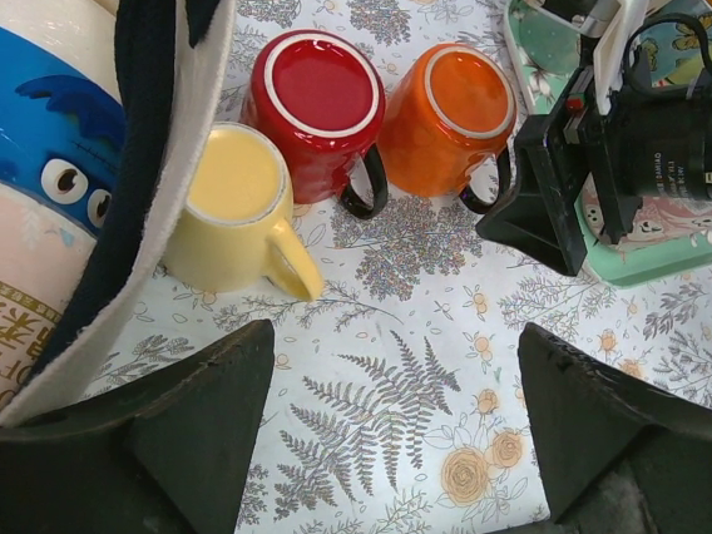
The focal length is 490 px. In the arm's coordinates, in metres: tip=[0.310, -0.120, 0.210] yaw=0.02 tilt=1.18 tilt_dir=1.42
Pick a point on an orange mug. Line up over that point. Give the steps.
Orange mug: at (451, 110)
Spot straight below the gripper: (283, 374)
Gap right in the picture ≈ 0.083 m
Gap up in the picture ≈ 0.168 m
Picture right, in the arm's axes = (cos(yaw), sin(yaw)) = (cos(0.02), sin(0.02)) = (1.000, 0.020)
Picture up, in the arm's axes = (-sin(yaw), cos(yaw)) = (-0.020, 1.000)
Move = gap right * picture right + gap up * picture up = 0.083 * (1.000, 0.020) + 0.168 * (-0.020, 1.000) = (0.080, 0.170) m
Target = tip + move = (0.310, -0.120) + (0.080, 0.170) = (0.390, 0.050) m
Length of the move = sqrt(0.080^2 + 0.170^2) = 0.188 m
Lined up already (within 0.02 m)? 0.188 >= 0.02, so no
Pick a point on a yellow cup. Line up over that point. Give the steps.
Yellow cup: at (235, 238)
Spot straight below the gripper: (283, 374)
Gap right in the picture ≈ -0.043 m
Gap up in the picture ≈ 0.059 m
Picture right, in the arm's axes = (cos(yaw), sin(yaw)) = (cos(0.02), sin(0.02)) = (1.000, 0.020)
Picture up, in the arm's axes = (-sin(yaw), cos(yaw)) = (-0.020, 1.000)
Move = gap right * picture right + gap up * picture up = -0.043 * (1.000, 0.020) + 0.059 * (-0.020, 1.000) = (-0.044, 0.058) m
Target = tip + move = (0.310, -0.120) + (-0.044, 0.058) = (0.266, -0.062) m
Length of the move = sqrt((-0.044)^2 + 0.058^2) = 0.073 m
Lined up already (within 0.02 m)? 0.073 >= 0.02, so no
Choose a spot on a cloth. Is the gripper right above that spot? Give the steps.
Cloth: at (395, 446)
Spot straight below the gripper: (283, 374)
Gap right in the picture ≈ 0.082 m
Gap up in the picture ≈ -0.048 m
Picture right, in the arm's axes = (cos(yaw), sin(yaw)) = (cos(0.02), sin(0.02)) = (1.000, 0.020)
Picture up, in the arm's axes = (-sin(yaw), cos(yaw)) = (-0.020, 1.000)
Move = gap right * picture right + gap up * picture up = 0.082 * (1.000, 0.020) + (-0.048) * (-0.020, 1.000) = (0.083, -0.046) m
Target = tip + move = (0.310, -0.120) + (0.083, -0.046) = (0.393, -0.166) m
Length of the move = sqrt(0.083^2 + (-0.046)^2) = 0.095 m
Lined up (within 0.02 m)? 0.095 >= 0.02, so no
